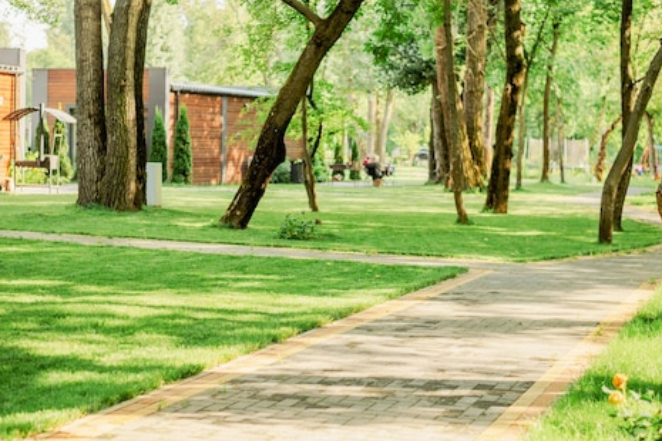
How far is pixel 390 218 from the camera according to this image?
23.8 meters

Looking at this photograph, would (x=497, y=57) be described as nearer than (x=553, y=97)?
Yes

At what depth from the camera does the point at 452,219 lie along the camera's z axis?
2366cm

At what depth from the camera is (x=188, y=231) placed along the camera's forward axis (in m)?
18.5

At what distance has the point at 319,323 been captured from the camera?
31.2 ft

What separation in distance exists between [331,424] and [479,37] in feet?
104

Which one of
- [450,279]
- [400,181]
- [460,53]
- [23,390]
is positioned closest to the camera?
[23,390]

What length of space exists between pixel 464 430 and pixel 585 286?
703 cm

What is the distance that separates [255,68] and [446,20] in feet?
24.4

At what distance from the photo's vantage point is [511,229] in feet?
69.8

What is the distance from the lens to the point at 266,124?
1887cm

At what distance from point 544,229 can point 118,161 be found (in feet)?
28.5

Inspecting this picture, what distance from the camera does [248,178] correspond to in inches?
754

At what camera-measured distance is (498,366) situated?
7.76 m

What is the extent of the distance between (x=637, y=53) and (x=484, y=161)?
13.7 m

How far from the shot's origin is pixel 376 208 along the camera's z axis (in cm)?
2795

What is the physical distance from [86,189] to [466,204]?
12.1 metres

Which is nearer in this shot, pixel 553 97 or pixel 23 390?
pixel 23 390

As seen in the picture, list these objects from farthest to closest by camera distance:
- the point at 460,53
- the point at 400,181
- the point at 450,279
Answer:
1. the point at 400,181
2. the point at 460,53
3. the point at 450,279

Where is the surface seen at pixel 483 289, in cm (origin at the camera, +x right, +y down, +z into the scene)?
(170, 77, 1219)

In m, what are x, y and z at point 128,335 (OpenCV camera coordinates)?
(-1.62, 0.92, 8.74)

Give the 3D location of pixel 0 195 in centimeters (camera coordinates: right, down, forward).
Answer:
(-875, -66, 2876)

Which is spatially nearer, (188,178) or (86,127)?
(86,127)
